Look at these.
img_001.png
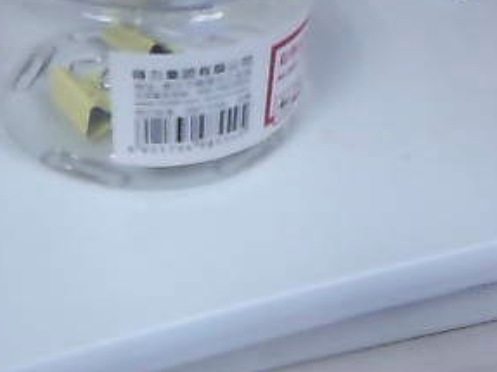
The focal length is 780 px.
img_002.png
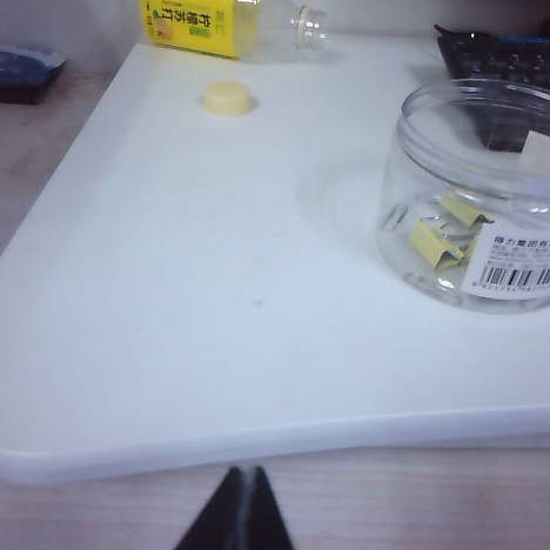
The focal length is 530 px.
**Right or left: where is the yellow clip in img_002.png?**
right

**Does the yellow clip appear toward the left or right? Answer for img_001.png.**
left

